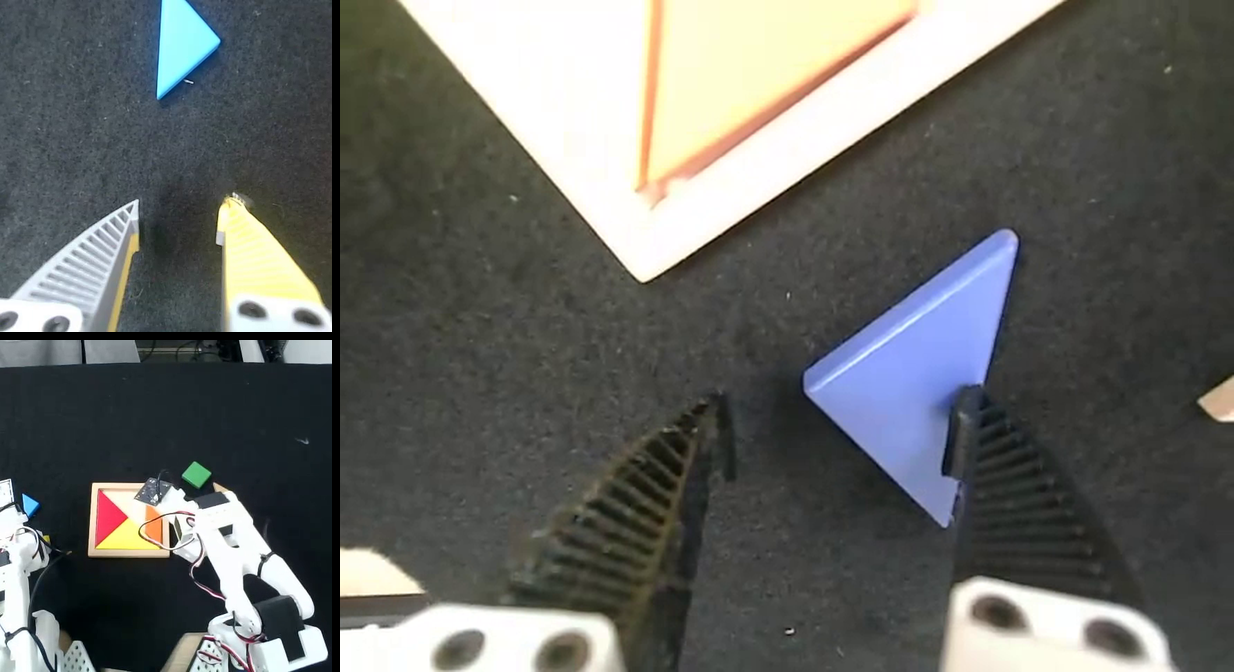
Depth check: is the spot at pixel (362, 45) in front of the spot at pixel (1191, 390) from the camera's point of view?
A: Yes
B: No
A
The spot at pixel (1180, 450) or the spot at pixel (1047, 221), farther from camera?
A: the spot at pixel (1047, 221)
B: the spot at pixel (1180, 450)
B
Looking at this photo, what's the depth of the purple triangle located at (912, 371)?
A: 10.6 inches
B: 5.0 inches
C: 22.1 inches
B
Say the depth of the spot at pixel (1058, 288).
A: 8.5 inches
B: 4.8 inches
B
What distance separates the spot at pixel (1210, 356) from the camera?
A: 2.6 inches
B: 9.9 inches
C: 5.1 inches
C
